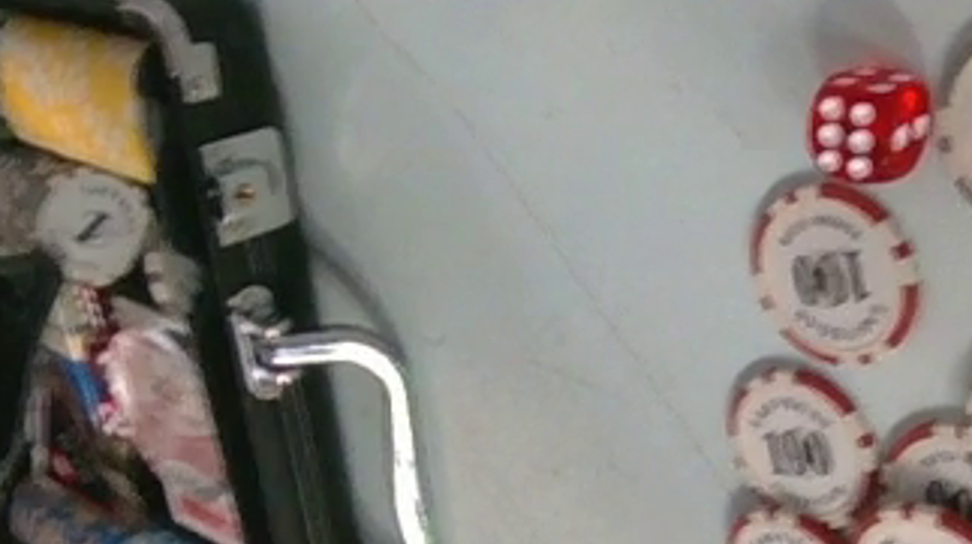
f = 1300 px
**Grasp planning: width of the red die at (877, 106)?**
~0.9 in

